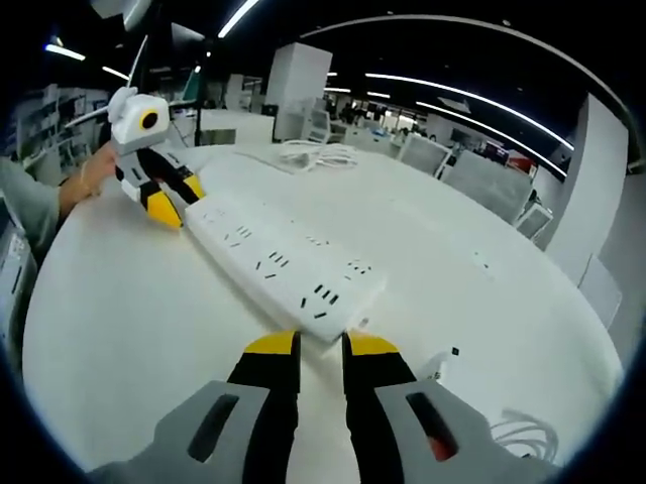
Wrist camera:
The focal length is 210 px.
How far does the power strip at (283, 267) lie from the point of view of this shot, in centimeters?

15.2 cm

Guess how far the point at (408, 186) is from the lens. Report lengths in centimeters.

54.1 cm

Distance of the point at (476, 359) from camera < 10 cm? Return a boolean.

false

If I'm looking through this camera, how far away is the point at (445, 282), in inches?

8.6 in

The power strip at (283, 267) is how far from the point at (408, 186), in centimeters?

50.2 cm

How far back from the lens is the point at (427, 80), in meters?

3.090 m

